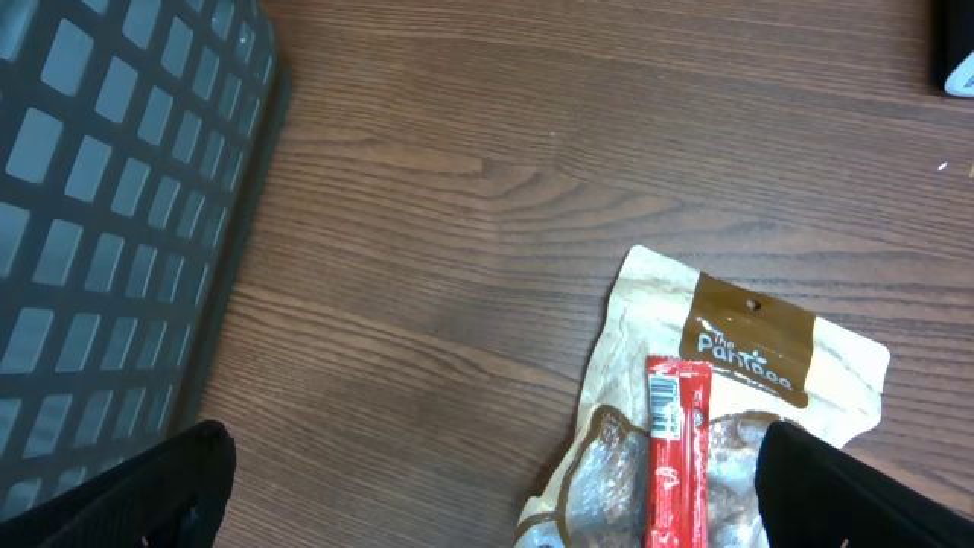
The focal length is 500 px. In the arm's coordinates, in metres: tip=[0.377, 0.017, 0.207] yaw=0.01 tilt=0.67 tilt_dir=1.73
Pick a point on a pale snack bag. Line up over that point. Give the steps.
Pale snack bag: at (799, 372)
Spot straight below the gripper: (527, 402)
Gap right in the picture: about 0.149 m
Gap up in the picture: about 0.019 m
Picture right, in the arm's axes = (cos(yaw), sin(yaw)) = (cos(0.01), sin(0.01)) = (1.000, 0.010)
Picture up, in the arm's axes = (-sin(yaw), cos(yaw)) = (-0.010, 1.000)
Move = gap right * picture right + gap up * picture up = 0.149 * (1.000, 0.010) + 0.019 * (-0.010, 1.000) = (0.149, 0.020) m
Target = tip + move = (0.377, 0.017) + (0.149, 0.020) = (0.526, 0.037) m
Length of the move = sqrt(0.149^2 + 0.020^2) = 0.150 m
Lined up already (within 0.02 m)? 0.150 >= 0.02, so no
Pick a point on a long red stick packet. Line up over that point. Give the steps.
Long red stick packet: at (677, 375)
Spot straight below the gripper: (527, 402)
Gap right in the picture: about 0.081 m
Gap up in the picture: about 0.017 m
Picture right, in the arm's axes = (cos(yaw), sin(yaw)) = (cos(0.01), sin(0.01)) = (1.000, 0.010)
Picture up, in the arm's axes = (-sin(yaw), cos(yaw)) = (-0.010, 1.000)
Move = gap right * picture right + gap up * picture up = 0.081 * (1.000, 0.010) + 0.017 * (-0.010, 1.000) = (0.081, 0.018) m
Target = tip + move = (0.377, 0.017) + (0.081, 0.018) = (0.458, 0.035) m
Length of the move = sqrt(0.081^2 + 0.018^2) = 0.083 m
Lined up already (within 0.02 m)? 0.083 >= 0.02, so no
